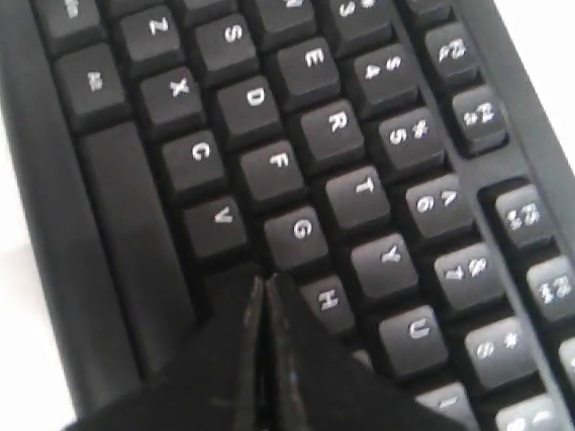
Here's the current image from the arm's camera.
Query: Does the end effector have to travel left to line up with the keyboard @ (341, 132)?
Result: no
Query: How far must I push the gripper forward so the fingertips line up with the keyboard? In mm, please. Tell me briefly.
Result: About 31 mm along the axis.
